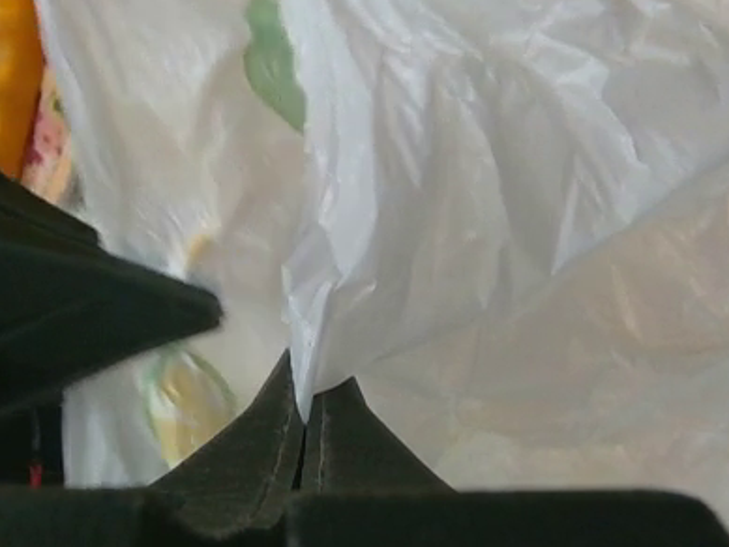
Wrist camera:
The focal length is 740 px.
Which object has the greater depth, the surface at (90, 540) or the surface at (381, 435)? Answer: the surface at (381, 435)
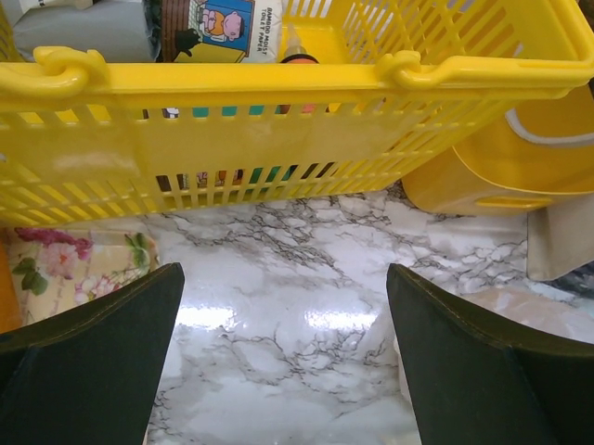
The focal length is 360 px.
Which object has the greater depth, the surface at (60, 242) or the surface at (19, 105)? Answer: the surface at (60, 242)
